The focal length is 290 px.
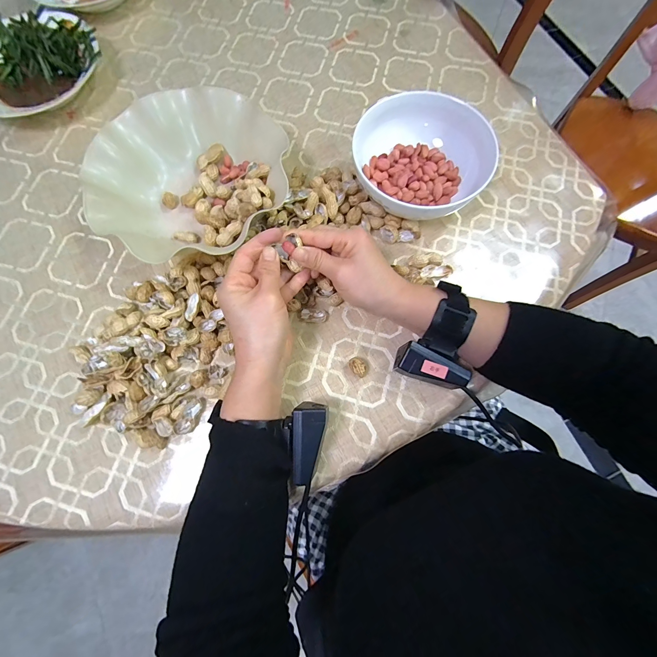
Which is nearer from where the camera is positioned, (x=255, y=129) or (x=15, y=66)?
(x=255, y=129)

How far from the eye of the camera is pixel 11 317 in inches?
13.80

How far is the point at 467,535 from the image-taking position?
36.5cm

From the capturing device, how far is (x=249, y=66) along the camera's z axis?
17.62 inches

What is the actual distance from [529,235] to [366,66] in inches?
13.84

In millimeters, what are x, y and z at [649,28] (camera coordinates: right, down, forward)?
(741, -692, 676)

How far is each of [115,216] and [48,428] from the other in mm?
241

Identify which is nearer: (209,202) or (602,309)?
(209,202)

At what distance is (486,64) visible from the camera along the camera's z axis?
1.426ft

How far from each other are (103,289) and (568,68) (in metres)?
2.084

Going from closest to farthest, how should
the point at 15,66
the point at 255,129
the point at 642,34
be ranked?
the point at 255,129
the point at 15,66
the point at 642,34

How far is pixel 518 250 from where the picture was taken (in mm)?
361

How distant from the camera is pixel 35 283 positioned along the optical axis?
0.361 meters

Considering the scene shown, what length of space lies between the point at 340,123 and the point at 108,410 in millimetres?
465

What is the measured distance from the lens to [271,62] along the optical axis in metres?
0.449

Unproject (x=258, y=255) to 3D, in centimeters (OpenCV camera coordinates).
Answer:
(-6.7, -7.0, 28.1)

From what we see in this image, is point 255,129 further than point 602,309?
No

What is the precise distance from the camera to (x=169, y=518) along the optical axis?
29.2cm

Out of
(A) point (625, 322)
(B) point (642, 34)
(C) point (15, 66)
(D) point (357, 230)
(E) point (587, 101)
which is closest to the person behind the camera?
(D) point (357, 230)

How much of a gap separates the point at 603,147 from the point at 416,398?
3.469 ft

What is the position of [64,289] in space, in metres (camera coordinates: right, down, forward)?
(-0.323, -0.048, 0.358)

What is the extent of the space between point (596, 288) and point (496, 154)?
3.036 ft

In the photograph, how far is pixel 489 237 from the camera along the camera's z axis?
36.3 cm
